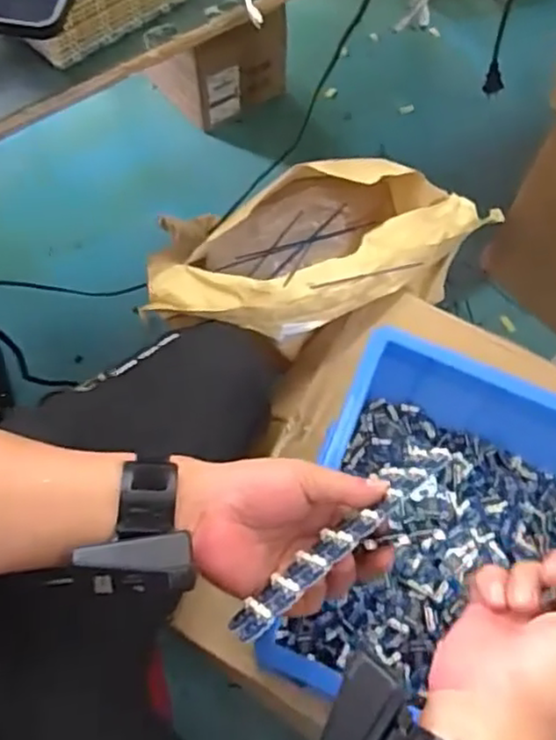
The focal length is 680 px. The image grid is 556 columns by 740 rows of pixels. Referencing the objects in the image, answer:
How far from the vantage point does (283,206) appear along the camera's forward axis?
2.636ft

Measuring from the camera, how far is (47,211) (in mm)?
1319

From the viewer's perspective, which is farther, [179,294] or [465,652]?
[179,294]

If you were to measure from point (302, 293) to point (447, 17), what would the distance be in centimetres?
120.1

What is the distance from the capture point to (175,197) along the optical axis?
1.354 m

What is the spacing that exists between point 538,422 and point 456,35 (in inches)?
48.32

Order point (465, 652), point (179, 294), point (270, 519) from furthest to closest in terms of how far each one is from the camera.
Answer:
point (179, 294) → point (270, 519) → point (465, 652)

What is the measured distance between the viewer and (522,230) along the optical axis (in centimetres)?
121.8

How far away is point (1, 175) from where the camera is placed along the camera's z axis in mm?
1325

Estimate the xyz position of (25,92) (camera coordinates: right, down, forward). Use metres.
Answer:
(-0.188, -0.209, 0.489)

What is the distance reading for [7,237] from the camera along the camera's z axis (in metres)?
1.271

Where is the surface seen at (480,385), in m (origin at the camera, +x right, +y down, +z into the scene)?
(0.190, 0.011, 0.638)

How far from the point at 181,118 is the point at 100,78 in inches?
37.67

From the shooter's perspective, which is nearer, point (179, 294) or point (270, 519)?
point (270, 519)

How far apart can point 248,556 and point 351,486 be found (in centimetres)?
8.0

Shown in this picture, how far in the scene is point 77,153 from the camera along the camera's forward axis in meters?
1.372

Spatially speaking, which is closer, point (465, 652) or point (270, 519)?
point (465, 652)

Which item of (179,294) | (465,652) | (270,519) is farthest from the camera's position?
(179,294)

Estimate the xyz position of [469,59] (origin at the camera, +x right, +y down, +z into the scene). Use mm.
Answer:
(442, -722, 1487)

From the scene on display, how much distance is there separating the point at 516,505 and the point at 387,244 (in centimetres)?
30.9

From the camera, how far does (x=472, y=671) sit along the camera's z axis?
0.368 meters

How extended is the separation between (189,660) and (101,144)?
99.0 cm

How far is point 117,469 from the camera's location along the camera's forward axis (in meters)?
0.447
